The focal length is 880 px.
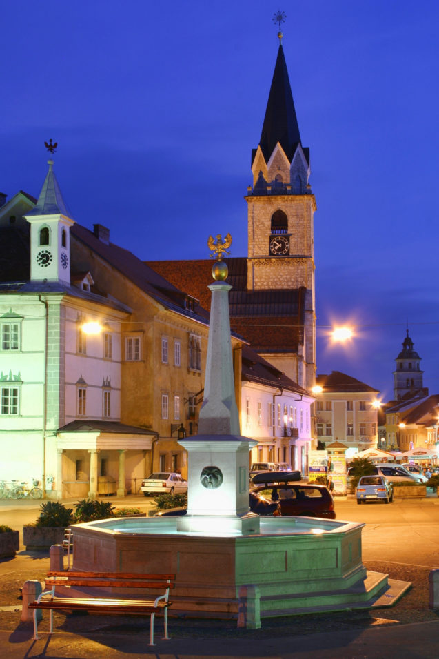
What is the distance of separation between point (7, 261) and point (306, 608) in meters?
32.2

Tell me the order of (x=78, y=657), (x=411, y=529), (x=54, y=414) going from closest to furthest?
(x=78, y=657) → (x=411, y=529) → (x=54, y=414)

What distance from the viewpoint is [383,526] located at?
2733cm

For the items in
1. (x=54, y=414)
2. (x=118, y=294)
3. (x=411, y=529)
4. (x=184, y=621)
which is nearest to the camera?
(x=184, y=621)

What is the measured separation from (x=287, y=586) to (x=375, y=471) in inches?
1490

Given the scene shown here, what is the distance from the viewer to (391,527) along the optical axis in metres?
26.9

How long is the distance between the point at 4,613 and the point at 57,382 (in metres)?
25.5

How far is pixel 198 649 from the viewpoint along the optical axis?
10.8 metres

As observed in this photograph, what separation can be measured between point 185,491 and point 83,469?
491 centimetres

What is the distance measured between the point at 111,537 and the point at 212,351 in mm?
3575

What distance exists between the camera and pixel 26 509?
33125 mm

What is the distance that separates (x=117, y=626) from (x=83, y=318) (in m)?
29.4

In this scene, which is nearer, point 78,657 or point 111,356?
point 78,657

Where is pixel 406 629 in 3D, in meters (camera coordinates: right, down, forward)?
(2.53, 4.05, 11.84)

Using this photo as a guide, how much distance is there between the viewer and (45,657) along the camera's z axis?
1043 cm

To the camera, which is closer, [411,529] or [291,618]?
[291,618]

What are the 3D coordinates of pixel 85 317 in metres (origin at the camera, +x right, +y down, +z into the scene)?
(-6.30, -0.57, 41.28)

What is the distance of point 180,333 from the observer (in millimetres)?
49812

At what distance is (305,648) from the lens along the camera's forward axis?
10.8 meters

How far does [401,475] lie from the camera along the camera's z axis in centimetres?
4922

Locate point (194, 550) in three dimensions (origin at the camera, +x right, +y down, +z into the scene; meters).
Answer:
(-0.37, 3.30, 13.11)

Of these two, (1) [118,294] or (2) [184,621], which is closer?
(2) [184,621]

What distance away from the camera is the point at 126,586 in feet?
38.6
